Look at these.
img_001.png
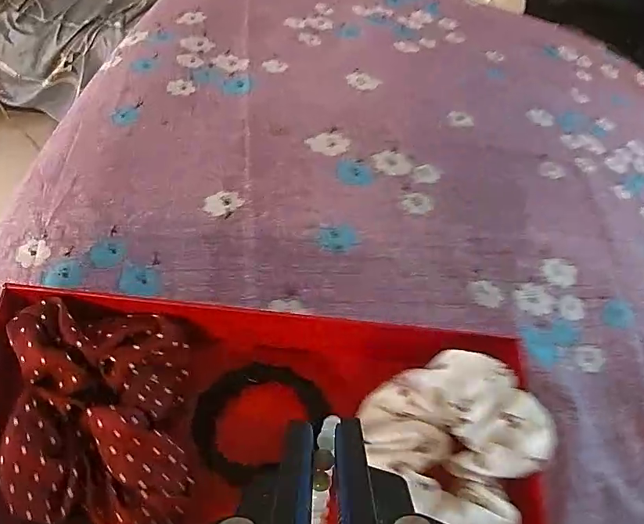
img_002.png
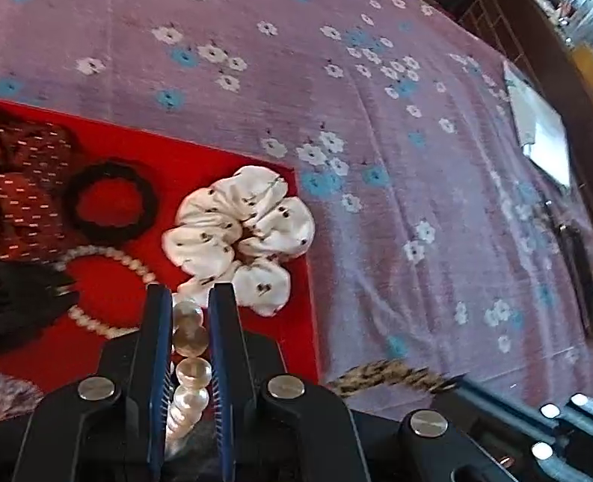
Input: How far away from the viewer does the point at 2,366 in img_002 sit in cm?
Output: 18.7 cm
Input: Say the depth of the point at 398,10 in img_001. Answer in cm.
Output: 44.6 cm
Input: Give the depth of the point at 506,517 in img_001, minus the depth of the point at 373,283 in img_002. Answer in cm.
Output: -19.5 cm
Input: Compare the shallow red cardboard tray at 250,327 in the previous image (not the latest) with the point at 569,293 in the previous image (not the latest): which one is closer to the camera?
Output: the shallow red cardboard tray at 250,327 in the previous image (not the latest)
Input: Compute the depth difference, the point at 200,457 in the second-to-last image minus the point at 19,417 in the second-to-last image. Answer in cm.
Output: 3.5 cm
